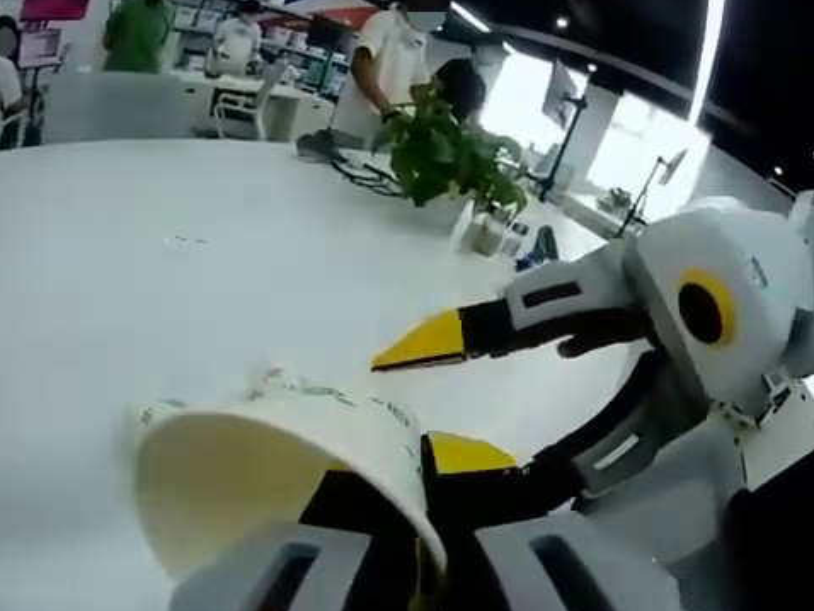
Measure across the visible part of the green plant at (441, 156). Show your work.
True span ≈ 32.5 cm
Edges: (399, 114), (493, 208)
Span in the image = √((493 − 399)² + (208 − 114)²) = 133 px
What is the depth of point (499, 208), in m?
0.860
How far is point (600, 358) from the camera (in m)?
0.614
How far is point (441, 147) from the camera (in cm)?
76.2
